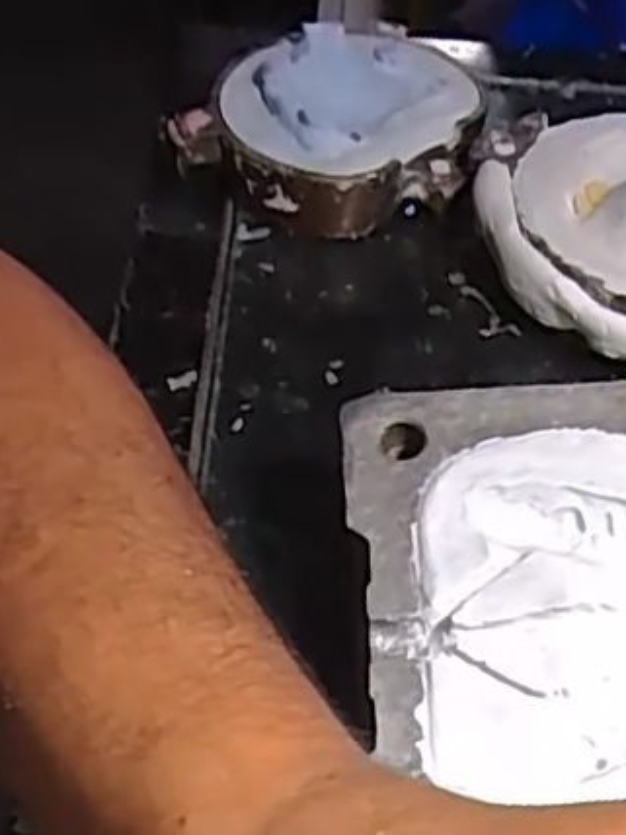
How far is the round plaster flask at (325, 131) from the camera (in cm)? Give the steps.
Endpoints: (163, 127), (483, 127)
Actual size ≈ 11.7 cm
Size in the image = 483 - 163 = 320 px
Focal length ≈ 1130 px
Distance = focal length × actual size / size in the image = 1130 × 11.7 / 320 = 41.3 cm
